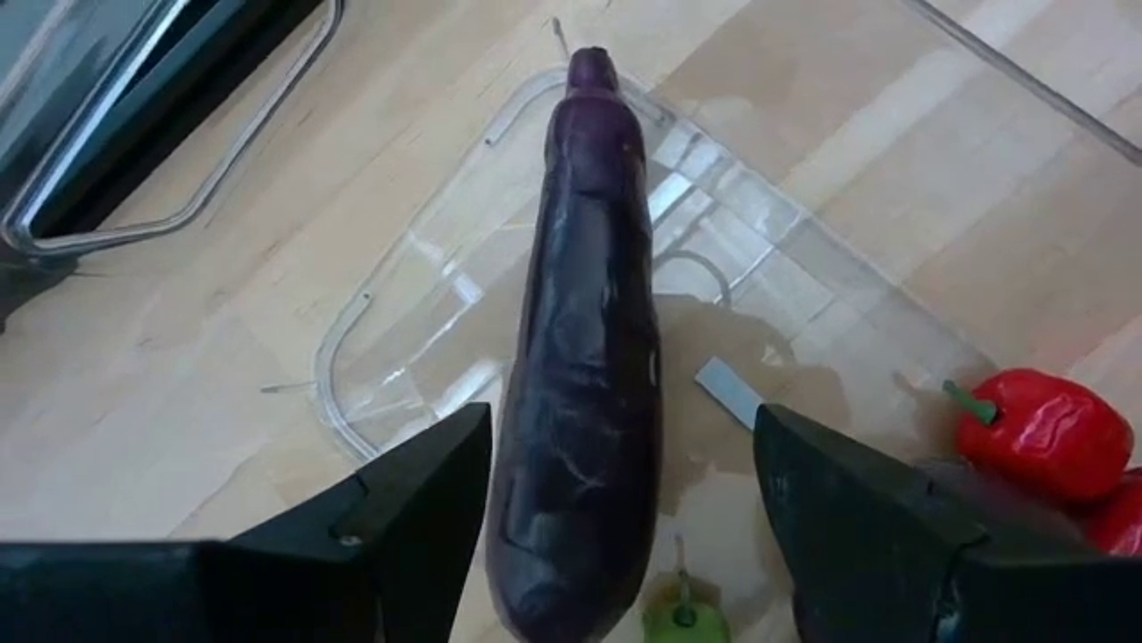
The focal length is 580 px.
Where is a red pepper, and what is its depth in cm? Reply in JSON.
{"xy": [1044, 434], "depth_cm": 13.8}
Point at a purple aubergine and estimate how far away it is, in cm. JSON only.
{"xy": [580, 359], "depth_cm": 12.0}
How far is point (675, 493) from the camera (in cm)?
17.4
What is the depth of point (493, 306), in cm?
18.1
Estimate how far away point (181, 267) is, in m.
0.20
